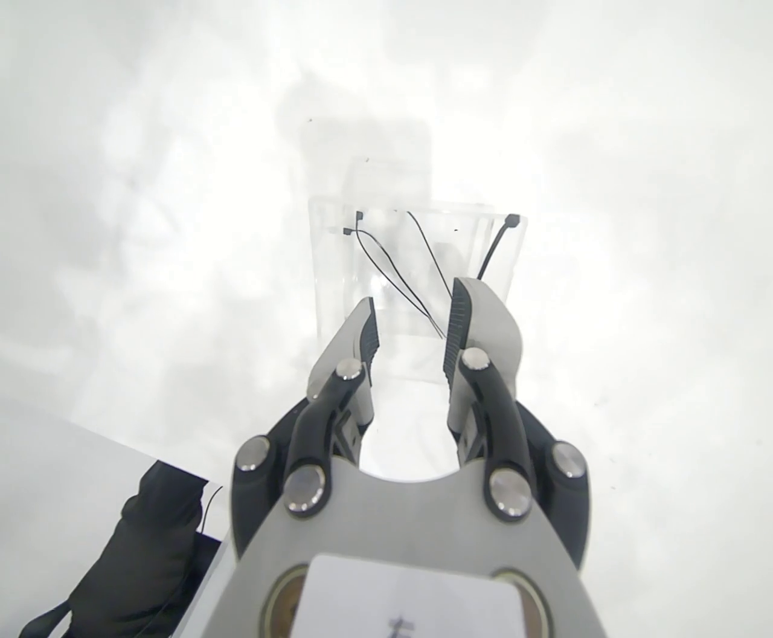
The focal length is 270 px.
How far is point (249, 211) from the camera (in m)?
0.161
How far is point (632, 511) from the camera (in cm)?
24.3
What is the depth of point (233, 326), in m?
0.192
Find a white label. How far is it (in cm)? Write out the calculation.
Pixel: (350, 597)
Edges: (301, 596), (519, 596)
Apparent size = 519 - 301 = 218 px
Physical size ≈ 3.4 cm
Depth = focal length × physical size / apparent size = 270 × 3.4 / 218 = 4.2 cm
